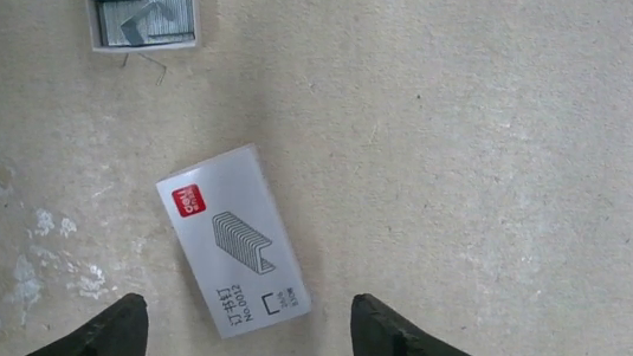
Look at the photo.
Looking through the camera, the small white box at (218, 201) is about 6 in away.
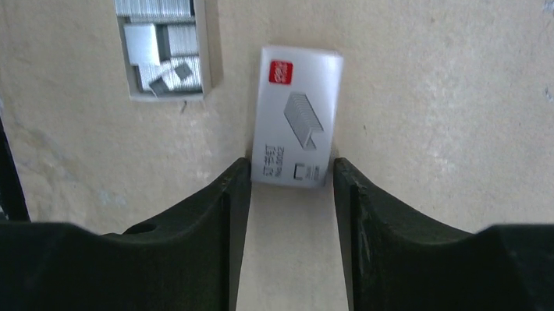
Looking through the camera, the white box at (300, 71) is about 5 in away.
